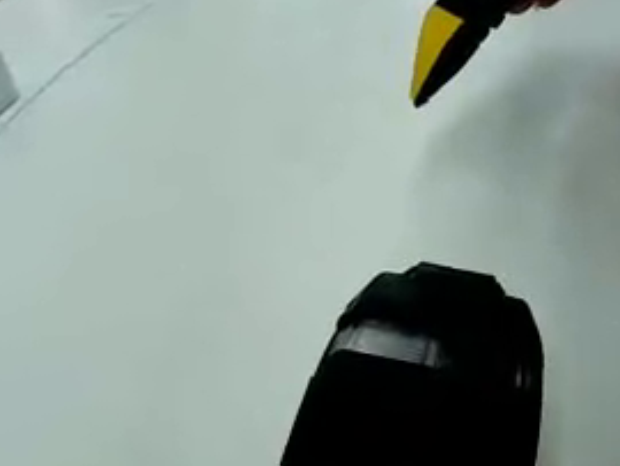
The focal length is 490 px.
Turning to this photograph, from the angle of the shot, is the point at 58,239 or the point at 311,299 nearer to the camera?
the point at 311,299

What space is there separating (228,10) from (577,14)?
32.4 centimetres

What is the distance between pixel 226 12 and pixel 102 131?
0.187 metres

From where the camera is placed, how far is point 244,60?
0.346 metres

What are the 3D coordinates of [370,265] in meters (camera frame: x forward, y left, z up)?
(0.202, -0.025, -0.013)

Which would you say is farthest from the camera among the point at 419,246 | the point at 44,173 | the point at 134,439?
the point at 44,173

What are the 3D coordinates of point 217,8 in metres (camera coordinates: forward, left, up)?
(0.439, 0.100, 0.221)

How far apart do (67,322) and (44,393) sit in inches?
1.42

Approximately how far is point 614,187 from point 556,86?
10.0 centimetres

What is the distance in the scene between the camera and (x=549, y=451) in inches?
5.38

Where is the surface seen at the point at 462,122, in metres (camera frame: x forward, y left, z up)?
(0.261, -0.084, 0.064)

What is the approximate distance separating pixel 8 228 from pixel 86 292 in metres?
0.100

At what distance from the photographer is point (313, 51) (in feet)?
1.119

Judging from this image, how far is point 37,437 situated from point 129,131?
0.200 m

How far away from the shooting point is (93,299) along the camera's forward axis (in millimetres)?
213

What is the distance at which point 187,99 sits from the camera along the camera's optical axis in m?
0.318

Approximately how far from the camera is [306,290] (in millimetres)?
198

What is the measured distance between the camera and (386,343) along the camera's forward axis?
0.075m

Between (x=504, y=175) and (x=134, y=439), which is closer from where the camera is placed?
(x=134, y=439)

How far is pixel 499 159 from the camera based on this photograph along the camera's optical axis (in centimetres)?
23.6

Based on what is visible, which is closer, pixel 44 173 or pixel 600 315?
pixel 600 315

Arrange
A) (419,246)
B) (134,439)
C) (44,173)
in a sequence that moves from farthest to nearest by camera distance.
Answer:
1. (44,173)
2. (419,246)
3. (134,439)

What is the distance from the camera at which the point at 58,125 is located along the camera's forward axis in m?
0.333
